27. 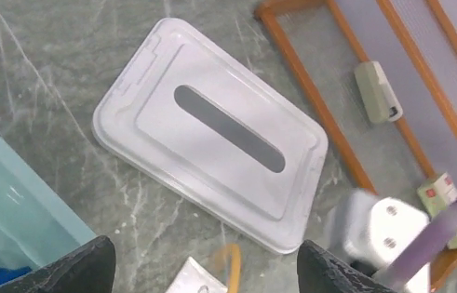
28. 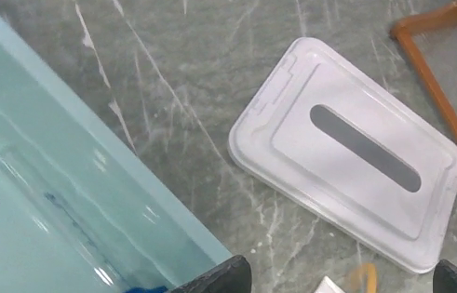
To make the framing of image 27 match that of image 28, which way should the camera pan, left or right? Left.
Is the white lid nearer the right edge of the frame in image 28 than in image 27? Yes.
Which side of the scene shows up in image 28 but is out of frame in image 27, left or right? Left.
